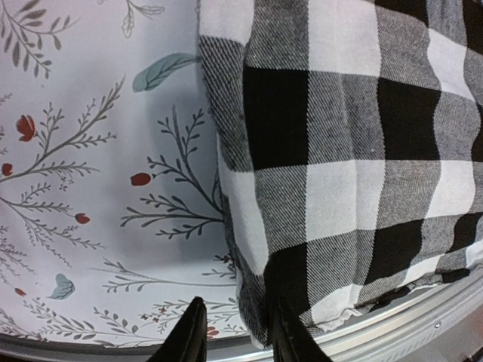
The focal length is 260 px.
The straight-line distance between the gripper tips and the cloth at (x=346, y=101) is 0.097 meters.
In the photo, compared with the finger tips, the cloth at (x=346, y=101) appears higher.
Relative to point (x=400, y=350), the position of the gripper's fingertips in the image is higher.
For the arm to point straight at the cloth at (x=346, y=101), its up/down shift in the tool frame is 0.073 meters up.
